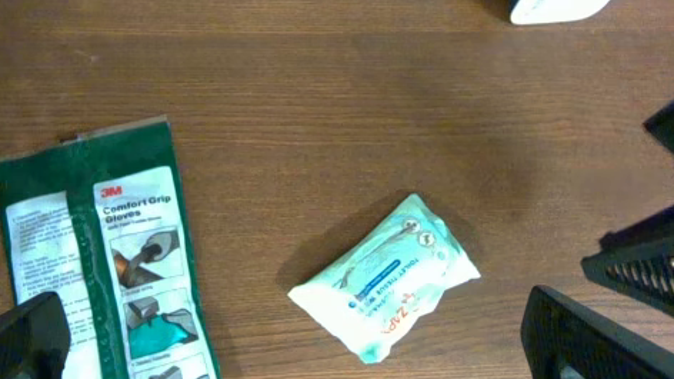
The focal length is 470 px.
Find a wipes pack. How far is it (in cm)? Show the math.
Position in the image: (380, 286)
Opposite edges: (328, 331), (450, 233)
Size in pixels = sqrt((450 - 328)**2 + (331 - 233)**2) = 156 px
Real size ~ 11.4 cm
Depth = focal length * real size / size in pixels = 470 * 11.4 / 156 = 34.3 cm
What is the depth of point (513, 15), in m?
0.416
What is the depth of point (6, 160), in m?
0.371
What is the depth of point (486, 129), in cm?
40.4
